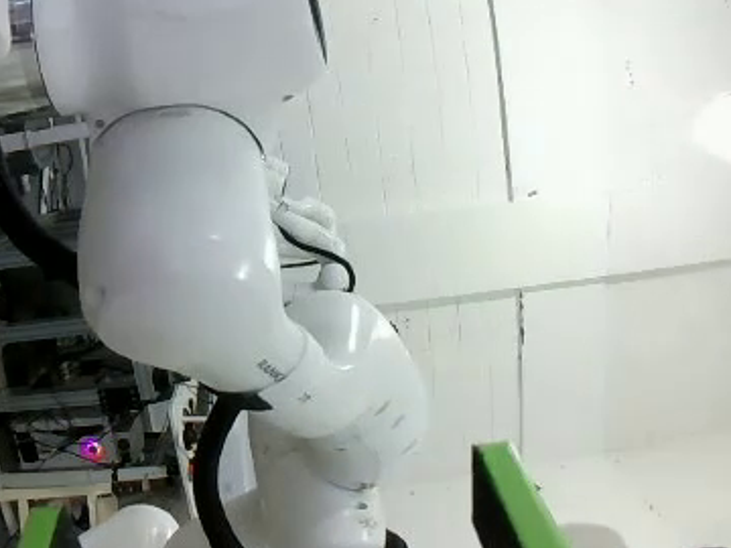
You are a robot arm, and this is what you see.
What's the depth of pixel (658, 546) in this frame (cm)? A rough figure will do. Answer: Around 323 cm
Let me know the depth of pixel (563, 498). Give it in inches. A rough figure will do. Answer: Around 151 in
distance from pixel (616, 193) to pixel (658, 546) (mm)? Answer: Around 1846 mm
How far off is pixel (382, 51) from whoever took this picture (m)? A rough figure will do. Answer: Around 3.70 m
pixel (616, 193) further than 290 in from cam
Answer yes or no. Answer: No
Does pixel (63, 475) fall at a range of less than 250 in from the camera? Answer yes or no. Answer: Yes
